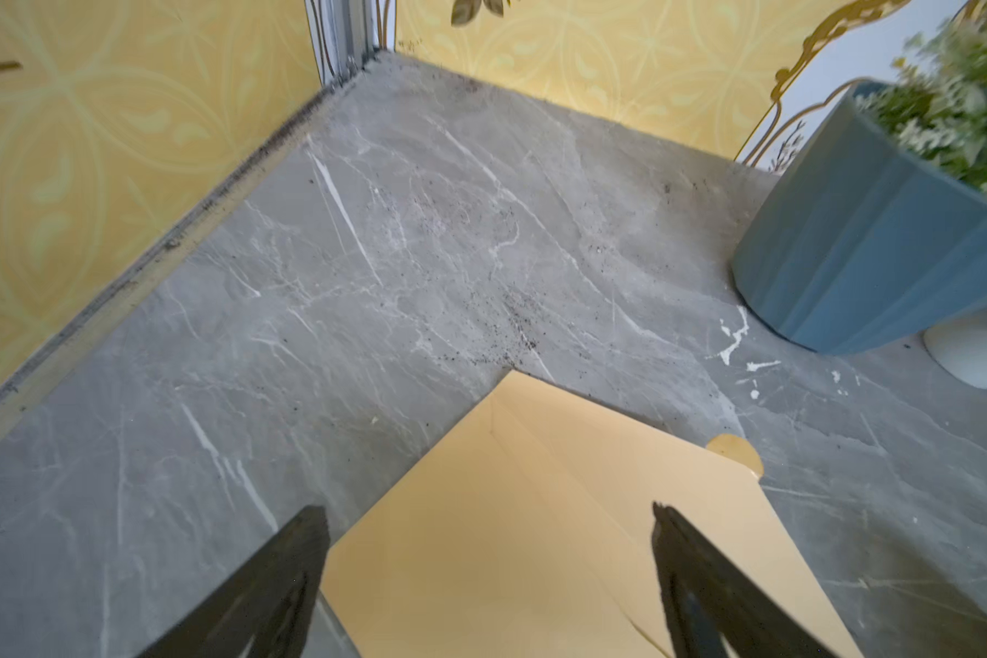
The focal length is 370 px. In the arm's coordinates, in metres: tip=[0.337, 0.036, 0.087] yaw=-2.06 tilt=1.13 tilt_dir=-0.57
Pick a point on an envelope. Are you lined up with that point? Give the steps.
Envelope: pixel (499, 558)
Spot straight below the gripper: (451, 562)
Offset right in the image: about 0.021 m
Offset up in the image: about 0.002 m
Image right, in the arm's axes = (cos(yaw), sin(yaw)) = (cos(-2.06), sin(-2.06)) = (-0.470, -0.883)
Image up, in the arm's axes = (-sin(yaw), cos(yaw)) = (0.883, -0.470)
Move = offset right * image right + offset up * image up = 0.021 * (-0.470, -0.883) + 0.002 * (0.883, -0.470) = (-0.008, -0.019) m
New position = tip + move = (0.337, 0.036) + (-0.008, -0.019) = (0.329, 0.017) m
Distance to move = sqrt((-0.008)^2 + (-0.019)^2) = 0.021 m
Lined up (within 0.02 m)? 0.021 >= 0.02, so no
